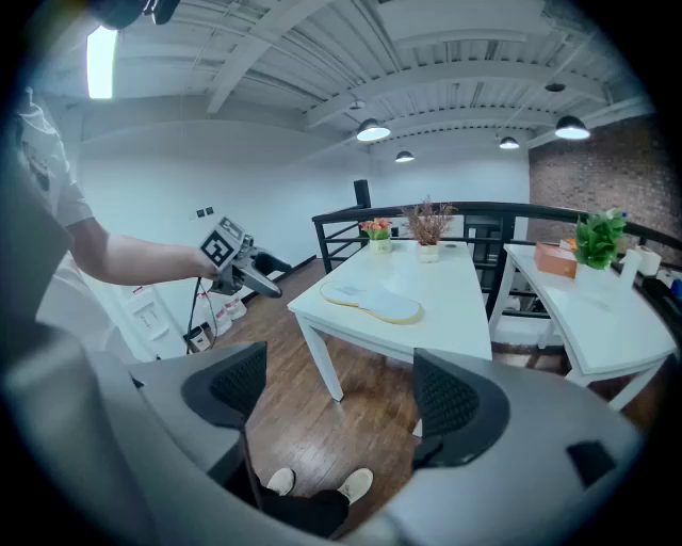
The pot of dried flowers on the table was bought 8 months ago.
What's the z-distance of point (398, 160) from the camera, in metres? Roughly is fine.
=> 4.1
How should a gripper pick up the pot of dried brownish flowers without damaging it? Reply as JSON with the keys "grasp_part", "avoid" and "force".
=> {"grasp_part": "the sides of the pot", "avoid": "the dried stems and flowers", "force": "gentle but firm"}
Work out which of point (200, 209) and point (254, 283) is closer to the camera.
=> point (254, 283)
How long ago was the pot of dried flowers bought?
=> 8 months ago
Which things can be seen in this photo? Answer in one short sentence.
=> There are white tables, potted plants, a flat pale insole-shaped item, a reddish-brown box, hanging lamps, a black railing and a person's arm holding a gripper.
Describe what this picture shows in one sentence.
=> A fisheye view past dark gripper jaws shows a room with white tables holding potted plants and other items, while a person on the left holds another gripper device.
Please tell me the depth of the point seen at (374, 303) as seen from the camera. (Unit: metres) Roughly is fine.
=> 0.5
